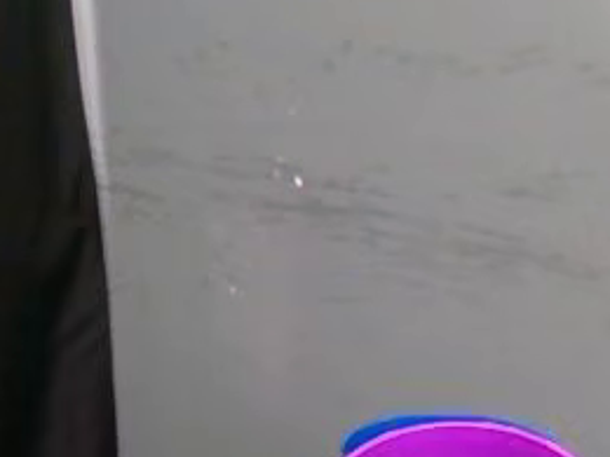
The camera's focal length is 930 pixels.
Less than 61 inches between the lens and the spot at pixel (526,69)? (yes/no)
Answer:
yes
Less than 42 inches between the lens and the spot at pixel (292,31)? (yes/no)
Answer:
yes
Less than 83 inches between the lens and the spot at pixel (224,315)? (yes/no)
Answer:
yes
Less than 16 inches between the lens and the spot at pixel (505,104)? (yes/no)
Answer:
no
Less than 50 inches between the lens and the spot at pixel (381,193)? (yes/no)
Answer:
yes
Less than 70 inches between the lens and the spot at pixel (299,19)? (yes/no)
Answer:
yes
